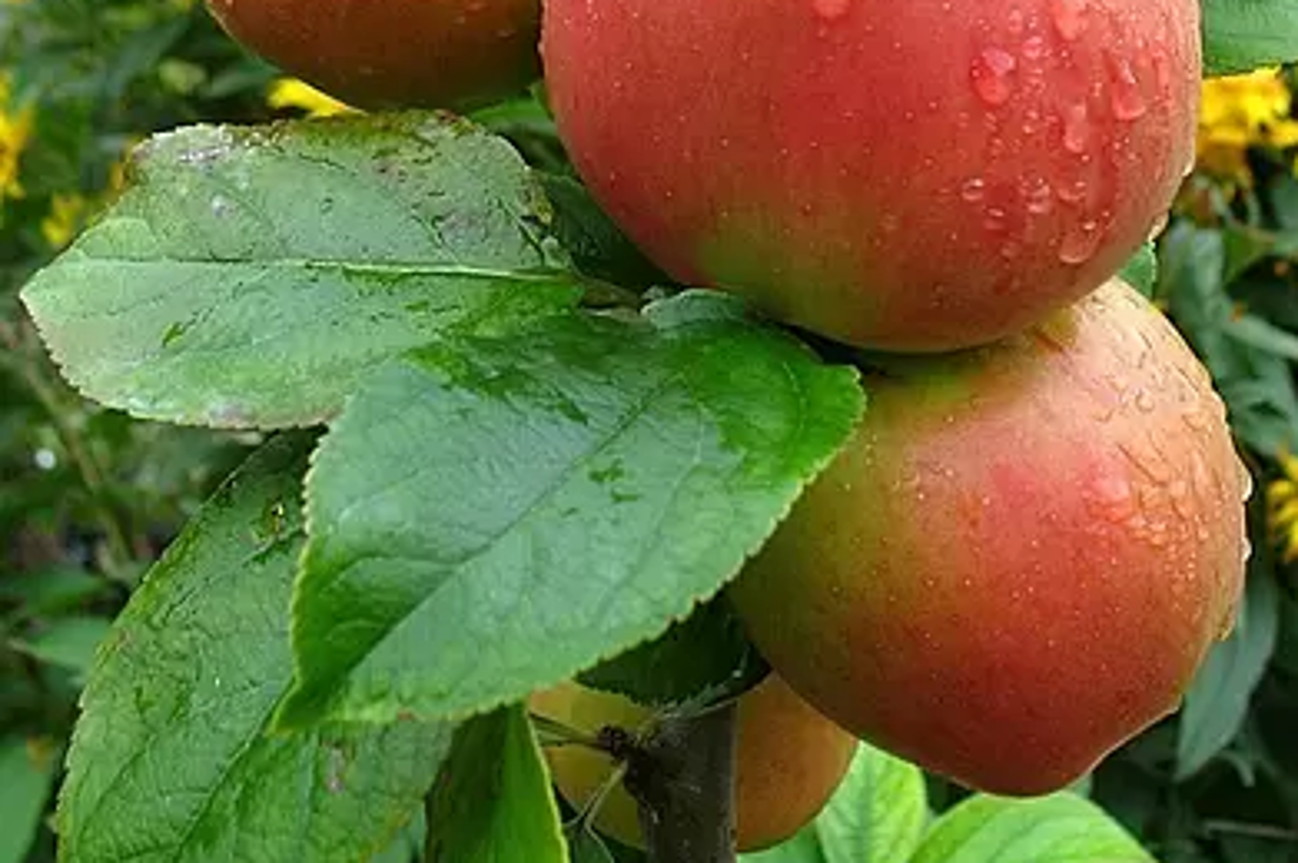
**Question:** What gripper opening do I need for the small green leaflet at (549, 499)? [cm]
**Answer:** 3.9

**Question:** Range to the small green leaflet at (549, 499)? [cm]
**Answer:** 34.7

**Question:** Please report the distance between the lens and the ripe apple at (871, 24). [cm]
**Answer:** 35.4

